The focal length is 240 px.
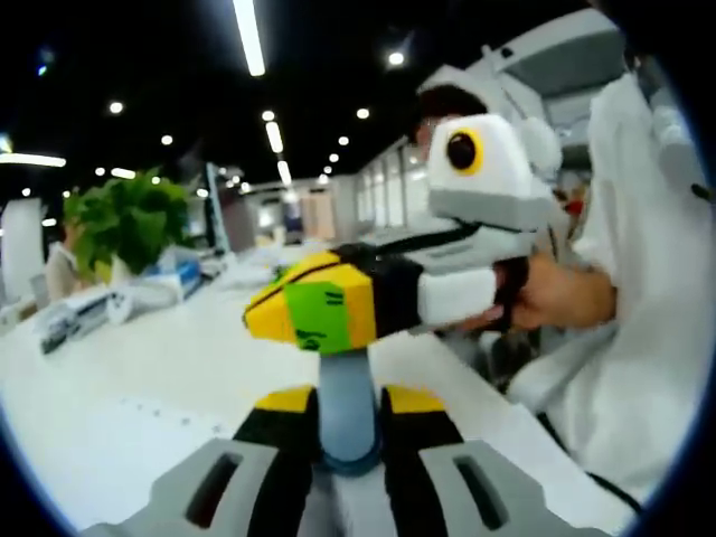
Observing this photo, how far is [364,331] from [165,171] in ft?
18.457

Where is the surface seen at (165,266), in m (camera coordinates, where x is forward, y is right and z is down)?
(0.334, -0.350, -0.021)

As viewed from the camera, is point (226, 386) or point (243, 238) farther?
point (243, 238)

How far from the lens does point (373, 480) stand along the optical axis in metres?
0.075

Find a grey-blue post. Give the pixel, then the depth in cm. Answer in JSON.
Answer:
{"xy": [347, 410], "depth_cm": 7.7}

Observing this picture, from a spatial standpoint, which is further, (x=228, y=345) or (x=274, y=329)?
(x=228, y=345)

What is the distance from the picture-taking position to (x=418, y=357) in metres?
0.174

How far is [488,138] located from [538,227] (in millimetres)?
56

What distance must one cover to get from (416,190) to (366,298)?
4.632m

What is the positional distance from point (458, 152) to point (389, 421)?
13.9cm

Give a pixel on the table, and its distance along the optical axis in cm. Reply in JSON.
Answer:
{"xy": [167, 358], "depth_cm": 16.7}

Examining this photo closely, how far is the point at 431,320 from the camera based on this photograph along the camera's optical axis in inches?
3.28

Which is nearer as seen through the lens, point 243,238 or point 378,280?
point 378,280

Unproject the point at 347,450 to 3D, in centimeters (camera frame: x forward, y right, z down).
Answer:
(6.6, -0.3, 5.8)

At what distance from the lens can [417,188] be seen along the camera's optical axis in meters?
4.193

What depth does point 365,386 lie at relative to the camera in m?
0.083

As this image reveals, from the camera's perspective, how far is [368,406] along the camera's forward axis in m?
0.077

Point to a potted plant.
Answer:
(129,218)

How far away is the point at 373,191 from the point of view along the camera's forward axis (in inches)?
209.09

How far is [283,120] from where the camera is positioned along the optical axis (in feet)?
10.799
